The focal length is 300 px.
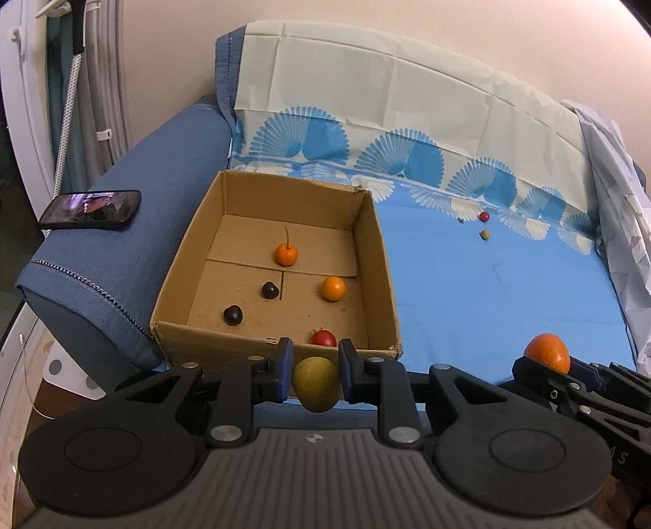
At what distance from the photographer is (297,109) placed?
2.349 ft

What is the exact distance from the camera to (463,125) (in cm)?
73.5

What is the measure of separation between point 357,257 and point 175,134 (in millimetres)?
467

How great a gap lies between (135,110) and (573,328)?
60.57 inches

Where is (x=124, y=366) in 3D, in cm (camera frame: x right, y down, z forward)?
(-25.8, 12.4, 33.1)

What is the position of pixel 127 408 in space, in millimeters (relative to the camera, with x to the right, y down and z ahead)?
(-49, 35, 62)

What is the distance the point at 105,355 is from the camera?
1.014 feet

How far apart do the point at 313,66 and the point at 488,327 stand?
739mm

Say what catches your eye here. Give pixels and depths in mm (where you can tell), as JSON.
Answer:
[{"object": "stemmed orange fruit", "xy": [285, 253], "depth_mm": 501}, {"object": "open cardboard box", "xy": [268, 352]}, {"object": "blue sheet", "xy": [487, 293], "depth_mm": 588}, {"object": "grey cloth", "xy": [619, 203]}, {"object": "yellowish fruit", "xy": [484, 234], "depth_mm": 727}, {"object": "phone", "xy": [92, 208], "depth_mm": 327}]

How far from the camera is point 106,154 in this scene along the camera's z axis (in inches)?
27.84

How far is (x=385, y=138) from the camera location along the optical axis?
0.761 meters

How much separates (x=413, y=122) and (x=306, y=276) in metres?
0.559

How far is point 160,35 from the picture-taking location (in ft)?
2.182

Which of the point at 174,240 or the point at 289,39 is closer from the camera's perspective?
the point at 174,240

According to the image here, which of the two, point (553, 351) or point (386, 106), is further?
point (386, 106)

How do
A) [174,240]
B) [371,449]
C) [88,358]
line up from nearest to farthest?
[371,449] → [88,358] → [174,240]

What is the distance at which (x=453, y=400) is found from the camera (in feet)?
0.237

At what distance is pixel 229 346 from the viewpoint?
0.306 m
